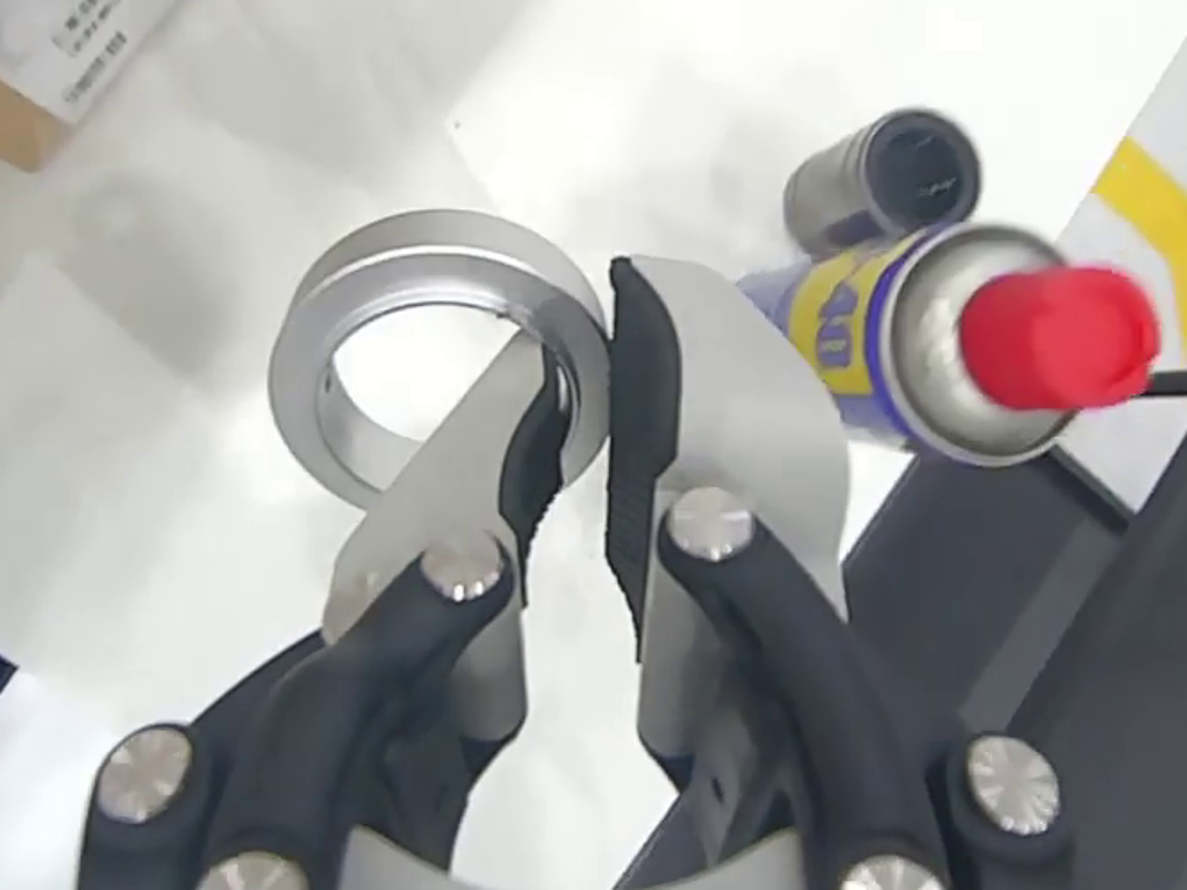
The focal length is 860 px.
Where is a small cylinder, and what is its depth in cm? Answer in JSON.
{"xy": [890, 171], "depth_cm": 30.6}
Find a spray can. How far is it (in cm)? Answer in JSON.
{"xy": [928, 332], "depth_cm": 20.6}
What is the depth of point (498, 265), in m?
0.119
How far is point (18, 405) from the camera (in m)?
0.322
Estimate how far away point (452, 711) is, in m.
0.083
